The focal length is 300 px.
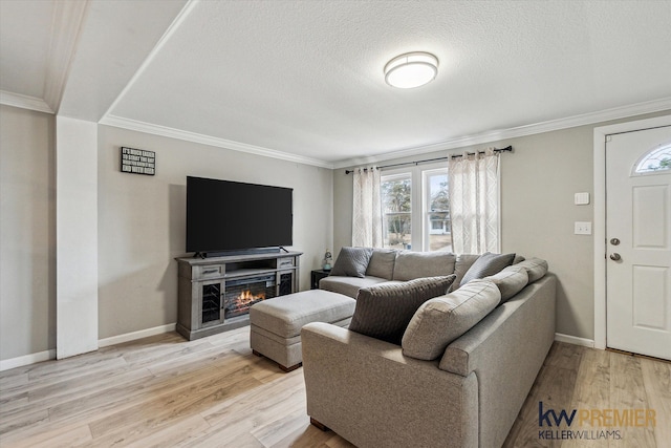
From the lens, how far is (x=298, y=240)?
494 centimetres

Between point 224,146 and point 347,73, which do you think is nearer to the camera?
point 347,73

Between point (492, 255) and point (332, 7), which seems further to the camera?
point (492, 255)

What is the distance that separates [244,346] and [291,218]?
200cm

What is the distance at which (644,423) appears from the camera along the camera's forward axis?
6.27ft

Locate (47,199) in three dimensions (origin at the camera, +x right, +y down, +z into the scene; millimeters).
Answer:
(-2661, -223, 2811)

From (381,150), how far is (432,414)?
12.5ft

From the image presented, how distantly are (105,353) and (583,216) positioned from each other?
4953 mm

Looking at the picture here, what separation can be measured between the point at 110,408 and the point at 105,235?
1.75 m

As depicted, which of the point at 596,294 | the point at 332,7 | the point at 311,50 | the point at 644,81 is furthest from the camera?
the point at 596,294

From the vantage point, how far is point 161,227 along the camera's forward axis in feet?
11.4

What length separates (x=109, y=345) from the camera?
311 centimetres

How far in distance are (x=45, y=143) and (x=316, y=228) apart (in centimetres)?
347

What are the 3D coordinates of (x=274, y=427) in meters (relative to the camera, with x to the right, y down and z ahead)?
(-0.38, 1.26, 1.89)

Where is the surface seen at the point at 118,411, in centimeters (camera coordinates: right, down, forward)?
(-145, 126, 204)

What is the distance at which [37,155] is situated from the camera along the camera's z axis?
276 cm

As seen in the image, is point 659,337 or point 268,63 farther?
point 659,337

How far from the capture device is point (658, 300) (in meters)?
2.78

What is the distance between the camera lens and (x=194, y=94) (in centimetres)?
260

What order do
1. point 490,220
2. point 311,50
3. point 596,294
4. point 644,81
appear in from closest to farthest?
point 311,50
point 644,81
point 596,294
point 490,220

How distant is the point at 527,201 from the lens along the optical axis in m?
3.46

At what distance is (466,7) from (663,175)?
2665 millimetres

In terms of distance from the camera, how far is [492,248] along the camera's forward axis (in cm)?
367
